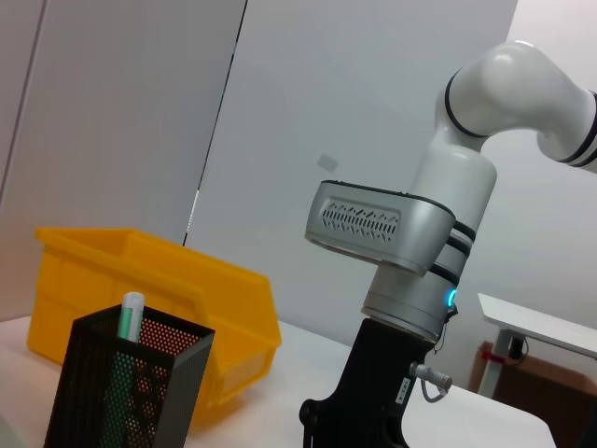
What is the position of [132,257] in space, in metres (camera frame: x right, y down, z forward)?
(-0.179, 0.034, 0.639)

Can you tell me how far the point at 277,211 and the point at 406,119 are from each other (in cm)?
24.6

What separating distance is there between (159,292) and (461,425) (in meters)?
0.398

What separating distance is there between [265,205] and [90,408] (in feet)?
1.940

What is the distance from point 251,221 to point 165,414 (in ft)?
1.928

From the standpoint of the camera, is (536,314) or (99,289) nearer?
(99,289)

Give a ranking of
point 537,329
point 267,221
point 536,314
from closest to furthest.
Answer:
point 267,221 < point 537,329 < point 536,314

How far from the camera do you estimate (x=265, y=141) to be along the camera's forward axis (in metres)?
0.920

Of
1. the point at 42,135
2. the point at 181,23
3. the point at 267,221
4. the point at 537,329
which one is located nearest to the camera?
the point at 42,135

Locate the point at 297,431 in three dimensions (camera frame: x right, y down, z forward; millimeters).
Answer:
(4, 193, 537)

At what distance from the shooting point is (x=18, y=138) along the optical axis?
551mm

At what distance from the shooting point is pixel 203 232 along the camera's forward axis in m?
0.955

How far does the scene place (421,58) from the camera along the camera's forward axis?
2.779ft

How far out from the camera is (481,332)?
8.477ft

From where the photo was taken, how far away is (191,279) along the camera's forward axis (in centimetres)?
61.5

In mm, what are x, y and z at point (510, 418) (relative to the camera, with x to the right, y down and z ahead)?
(279, 246, 735)

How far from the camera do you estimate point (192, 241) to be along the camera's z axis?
3.151ft

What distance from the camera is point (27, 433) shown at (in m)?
0.419

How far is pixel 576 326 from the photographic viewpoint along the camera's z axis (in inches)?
90.14

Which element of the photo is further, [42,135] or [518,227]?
[518,227]

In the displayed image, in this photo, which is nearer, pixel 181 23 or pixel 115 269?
pixel 115 269

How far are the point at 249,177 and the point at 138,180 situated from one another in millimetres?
209

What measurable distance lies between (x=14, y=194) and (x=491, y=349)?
2.175 meters
